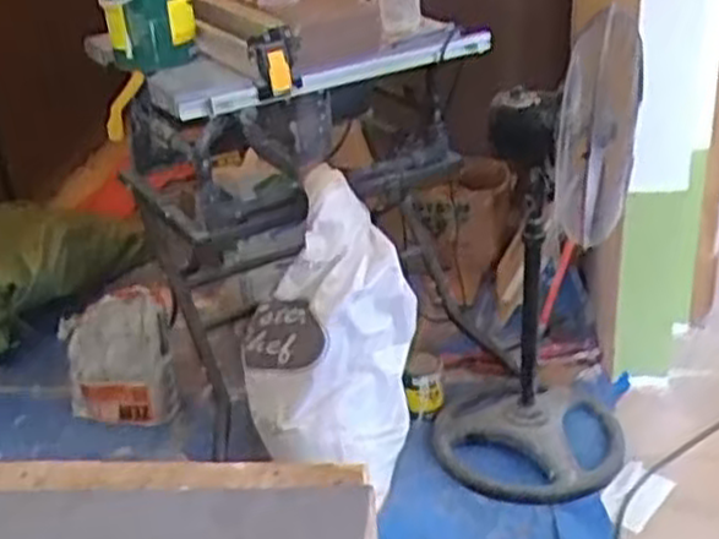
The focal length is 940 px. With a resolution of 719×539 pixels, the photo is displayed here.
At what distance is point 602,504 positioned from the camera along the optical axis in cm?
196.4

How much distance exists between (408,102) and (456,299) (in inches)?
29.53

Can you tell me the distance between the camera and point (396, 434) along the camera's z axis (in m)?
2.031

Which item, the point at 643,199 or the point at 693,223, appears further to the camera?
the point at 693,223

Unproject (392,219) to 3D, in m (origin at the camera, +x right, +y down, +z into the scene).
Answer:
(0.086, -0.129, 2.448)

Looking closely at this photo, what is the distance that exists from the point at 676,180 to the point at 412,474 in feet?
3.067

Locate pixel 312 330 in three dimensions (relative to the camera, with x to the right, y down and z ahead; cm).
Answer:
(-9.6, 12.5, 192.1)

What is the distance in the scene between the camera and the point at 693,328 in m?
2.509

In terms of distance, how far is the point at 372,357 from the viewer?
1.879m

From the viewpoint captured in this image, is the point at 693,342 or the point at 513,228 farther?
the point at 513,228

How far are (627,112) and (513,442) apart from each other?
0.767 meters

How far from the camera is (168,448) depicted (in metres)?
2.289

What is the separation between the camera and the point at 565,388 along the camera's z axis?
227.2 cm

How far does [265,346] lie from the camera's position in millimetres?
1936

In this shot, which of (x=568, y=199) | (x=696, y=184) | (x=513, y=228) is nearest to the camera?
(x=568, y=199)

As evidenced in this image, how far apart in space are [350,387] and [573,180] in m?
0.629

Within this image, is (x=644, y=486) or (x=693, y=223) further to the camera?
(x=693, y=223)

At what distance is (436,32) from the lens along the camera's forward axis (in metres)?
2.070

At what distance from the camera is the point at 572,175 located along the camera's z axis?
1.690 metres

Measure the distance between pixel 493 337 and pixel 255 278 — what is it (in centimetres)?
65.6

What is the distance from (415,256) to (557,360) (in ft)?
1.566

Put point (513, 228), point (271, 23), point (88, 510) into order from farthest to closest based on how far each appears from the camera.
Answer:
point (513, 228) → point (271, 23) → point (88, 510)

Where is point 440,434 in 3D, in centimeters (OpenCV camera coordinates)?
(18.2, 37.2, 212.2)
